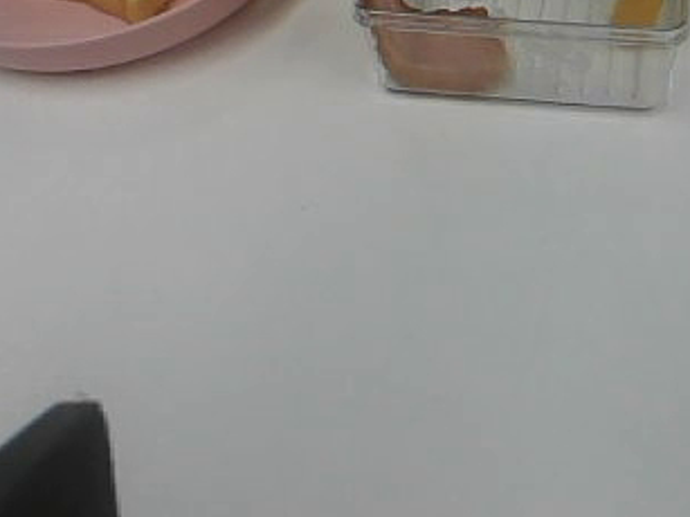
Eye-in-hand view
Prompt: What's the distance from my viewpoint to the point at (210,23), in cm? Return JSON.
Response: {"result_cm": 50.0}

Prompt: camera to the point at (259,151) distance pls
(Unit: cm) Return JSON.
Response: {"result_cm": 46.9}

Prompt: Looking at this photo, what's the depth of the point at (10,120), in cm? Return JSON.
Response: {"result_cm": 49.6}

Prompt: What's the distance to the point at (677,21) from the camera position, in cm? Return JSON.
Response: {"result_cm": 42.2}

